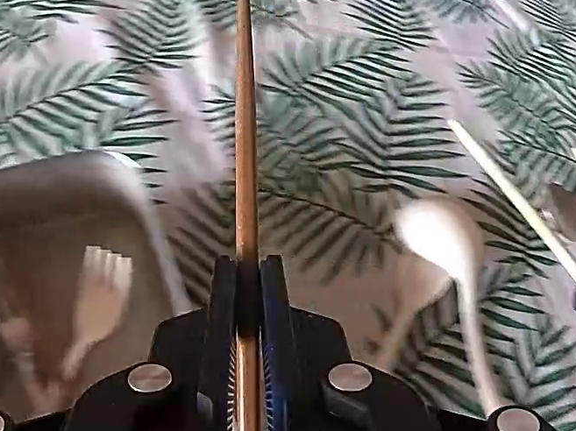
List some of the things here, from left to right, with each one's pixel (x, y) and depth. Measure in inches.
white plastic fork: [105, 277]; 10.1 in
white plastic spoon: [437, 230]; 11.2 in

